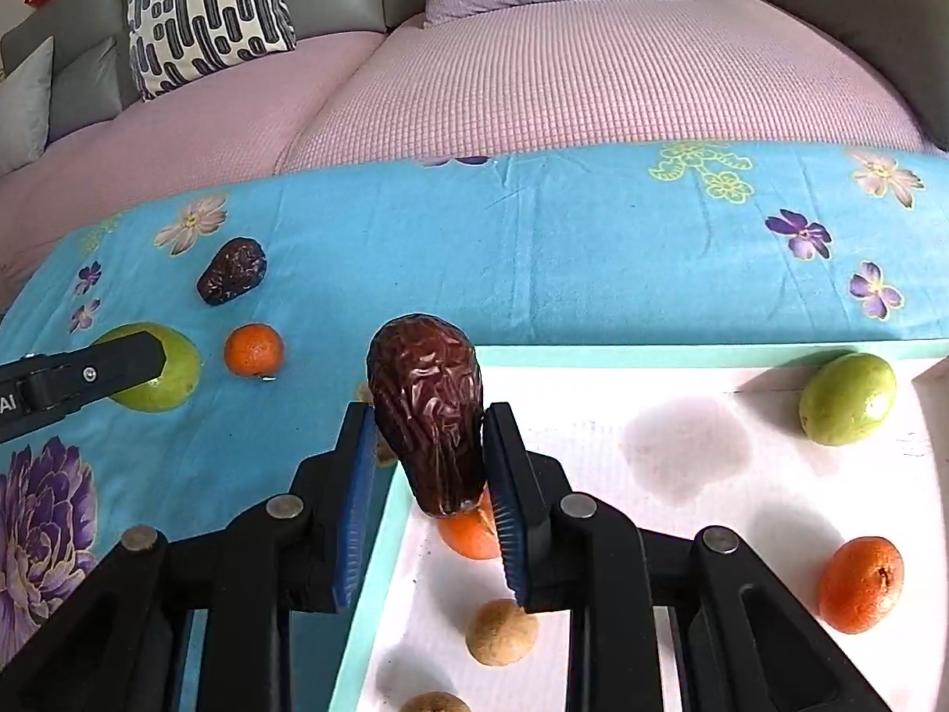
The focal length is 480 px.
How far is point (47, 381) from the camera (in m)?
0.097
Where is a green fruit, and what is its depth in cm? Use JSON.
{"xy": [172, 389], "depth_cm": 17.7}
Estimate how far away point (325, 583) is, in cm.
6.7
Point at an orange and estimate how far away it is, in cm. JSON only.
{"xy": [254, 347], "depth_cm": 25.7}
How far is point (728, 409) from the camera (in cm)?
18.1
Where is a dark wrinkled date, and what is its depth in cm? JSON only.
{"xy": [424, 371], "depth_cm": 11.5}
